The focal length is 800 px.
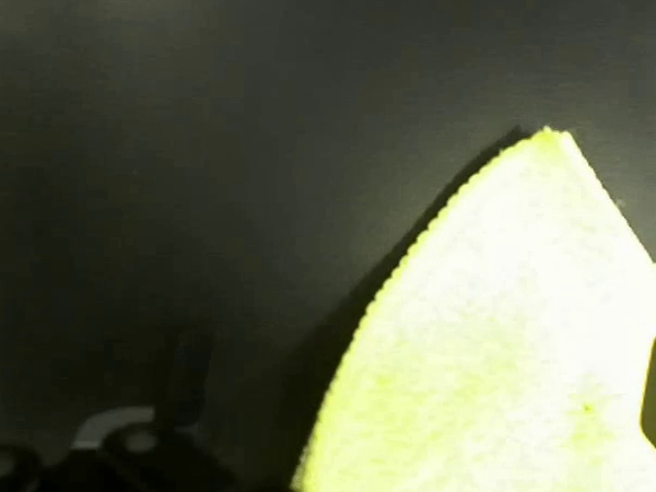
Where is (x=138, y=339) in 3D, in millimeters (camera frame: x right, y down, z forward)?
(-38, 19, 159)

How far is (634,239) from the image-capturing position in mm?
190

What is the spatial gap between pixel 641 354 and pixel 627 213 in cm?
3.3

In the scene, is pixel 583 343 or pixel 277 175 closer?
pixel 277 175

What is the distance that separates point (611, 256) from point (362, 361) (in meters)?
0.064

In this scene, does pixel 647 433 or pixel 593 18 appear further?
pixel 593 18

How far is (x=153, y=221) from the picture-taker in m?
0.158

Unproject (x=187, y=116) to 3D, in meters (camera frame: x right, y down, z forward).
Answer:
(-0.028, -0.026, 0.158)

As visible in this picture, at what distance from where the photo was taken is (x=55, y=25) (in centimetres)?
14.9

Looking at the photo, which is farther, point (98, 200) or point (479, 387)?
point (479, 387)

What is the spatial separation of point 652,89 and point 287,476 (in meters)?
0.121

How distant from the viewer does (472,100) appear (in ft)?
0.581

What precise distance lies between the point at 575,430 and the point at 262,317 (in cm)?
7.9

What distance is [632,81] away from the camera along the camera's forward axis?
189 millimetres

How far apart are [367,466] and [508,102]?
8.6 cm

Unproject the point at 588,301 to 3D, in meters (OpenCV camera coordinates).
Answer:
(0.059, 0.013, 0.187)

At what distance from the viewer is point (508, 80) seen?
179 mm

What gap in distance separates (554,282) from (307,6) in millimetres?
82

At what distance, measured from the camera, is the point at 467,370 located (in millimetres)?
180

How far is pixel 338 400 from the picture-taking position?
0.564 feet

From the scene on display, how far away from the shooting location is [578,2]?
182 millimetres
